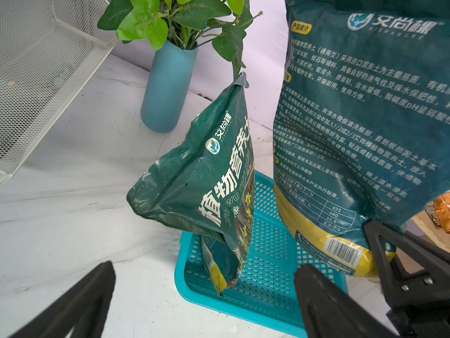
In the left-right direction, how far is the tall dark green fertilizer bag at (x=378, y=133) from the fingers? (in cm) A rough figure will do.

15 cm right.

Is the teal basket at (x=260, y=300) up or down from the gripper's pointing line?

Down.

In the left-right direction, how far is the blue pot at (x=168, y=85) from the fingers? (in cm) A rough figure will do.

8 cm left.

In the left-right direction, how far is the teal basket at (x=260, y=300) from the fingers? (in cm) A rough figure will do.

10 cm right.

